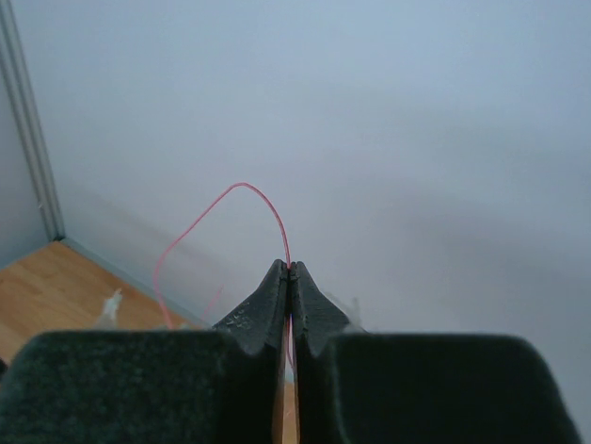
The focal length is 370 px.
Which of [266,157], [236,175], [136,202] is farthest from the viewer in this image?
[136,202]

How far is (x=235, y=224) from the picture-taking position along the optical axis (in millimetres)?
628

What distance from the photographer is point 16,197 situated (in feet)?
2.68

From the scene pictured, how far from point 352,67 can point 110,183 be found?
0.56 m

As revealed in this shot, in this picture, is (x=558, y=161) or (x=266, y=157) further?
(x=266, y=157)

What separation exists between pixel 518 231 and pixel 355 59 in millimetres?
271

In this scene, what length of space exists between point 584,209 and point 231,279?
546mm

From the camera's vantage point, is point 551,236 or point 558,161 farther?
point 551,236

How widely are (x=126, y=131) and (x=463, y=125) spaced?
55.1 cm

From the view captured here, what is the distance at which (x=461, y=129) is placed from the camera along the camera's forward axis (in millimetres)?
398

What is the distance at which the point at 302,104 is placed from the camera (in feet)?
1.54

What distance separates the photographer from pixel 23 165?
803mm

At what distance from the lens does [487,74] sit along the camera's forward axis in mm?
364

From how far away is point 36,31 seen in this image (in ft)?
2.12

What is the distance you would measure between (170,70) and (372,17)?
311mm

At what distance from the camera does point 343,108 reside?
1.470 feet

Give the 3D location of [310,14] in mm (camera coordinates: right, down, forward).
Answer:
(17, -237, 416)

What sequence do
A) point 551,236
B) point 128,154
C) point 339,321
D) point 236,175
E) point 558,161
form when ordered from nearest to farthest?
point 339,321 → point 558,161 → point 551,236 → point 236,175 → point 128,154

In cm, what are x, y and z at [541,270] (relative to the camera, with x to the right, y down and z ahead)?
(28.8, 5.6, 42.7)

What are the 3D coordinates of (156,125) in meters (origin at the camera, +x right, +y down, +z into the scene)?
(-0.233, -0.161, 0.609)

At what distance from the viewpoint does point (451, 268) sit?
1.573ft

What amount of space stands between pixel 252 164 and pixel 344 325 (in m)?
0.49

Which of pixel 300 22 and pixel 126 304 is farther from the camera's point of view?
pixel 126 304
